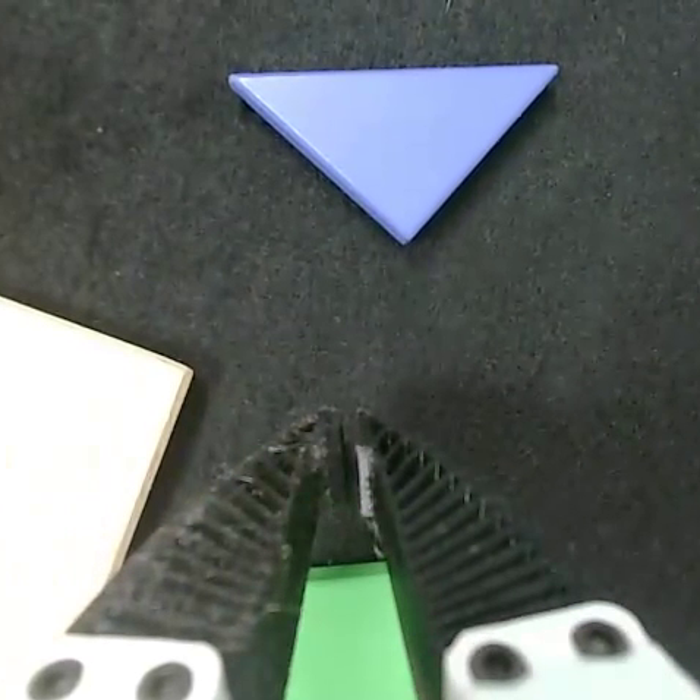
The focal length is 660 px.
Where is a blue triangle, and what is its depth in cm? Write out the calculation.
Location: (397, 132)
Opposite edges: (393, 69), (399, 242)
Size in pixels = √((399 − 393)² + (242 − 69)²) = 173 px
Actual size ≈ 3.4 cm
Depth = focal length × actual size ÷ size in pixels = 660 × 3.4 ÷ 173 = 13.0 cm
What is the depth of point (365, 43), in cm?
14.2
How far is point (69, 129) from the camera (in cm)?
13.7
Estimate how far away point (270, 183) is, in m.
0.14
